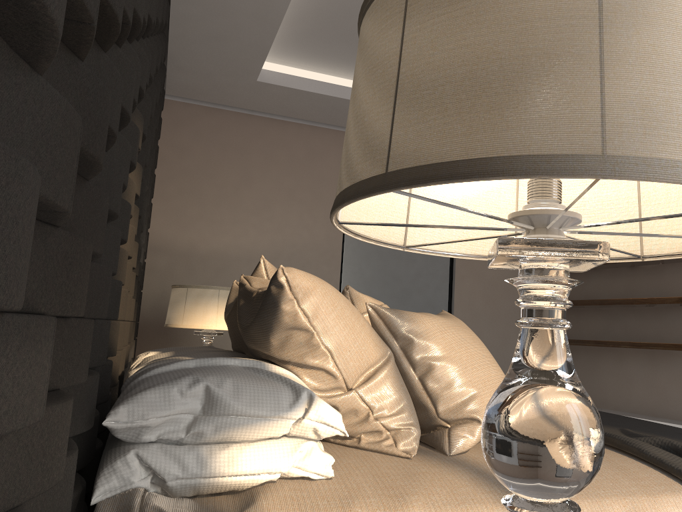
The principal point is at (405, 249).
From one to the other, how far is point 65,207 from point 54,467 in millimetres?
330

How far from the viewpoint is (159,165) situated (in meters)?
4.16

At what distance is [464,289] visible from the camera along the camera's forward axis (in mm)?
4960

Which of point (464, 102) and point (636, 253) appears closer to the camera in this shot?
point (464, 102)

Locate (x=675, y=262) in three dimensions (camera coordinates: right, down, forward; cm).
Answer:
(202, 9, 440)

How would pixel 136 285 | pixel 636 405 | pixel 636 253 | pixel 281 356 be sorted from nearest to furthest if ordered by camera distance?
pixel 636 253
pixel 281 356
pixel 136 285
pixel 636 405

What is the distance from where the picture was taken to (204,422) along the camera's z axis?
1.12 m

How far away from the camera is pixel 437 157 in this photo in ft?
1.49

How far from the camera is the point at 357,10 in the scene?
3.28 metres

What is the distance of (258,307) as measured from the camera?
5.16 ft

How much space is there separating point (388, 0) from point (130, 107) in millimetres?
801

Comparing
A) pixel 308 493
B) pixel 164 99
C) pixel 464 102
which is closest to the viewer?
pixel 464 102

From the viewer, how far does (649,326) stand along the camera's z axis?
4552 millimetres

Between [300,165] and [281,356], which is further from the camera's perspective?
[300,165]

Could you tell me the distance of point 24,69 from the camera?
464 millimetres

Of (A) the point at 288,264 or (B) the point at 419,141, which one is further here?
(A) the point at 288,264

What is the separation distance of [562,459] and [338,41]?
347 cm

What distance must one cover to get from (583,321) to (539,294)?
475 centimetres

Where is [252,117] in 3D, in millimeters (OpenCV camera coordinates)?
(-1163, -1005, 4449)

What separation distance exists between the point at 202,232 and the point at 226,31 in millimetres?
1544

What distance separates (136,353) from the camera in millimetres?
3964

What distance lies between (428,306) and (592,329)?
1426 millimetres

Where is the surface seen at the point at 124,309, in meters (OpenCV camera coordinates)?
(-0.87, 0.18, 1.82)
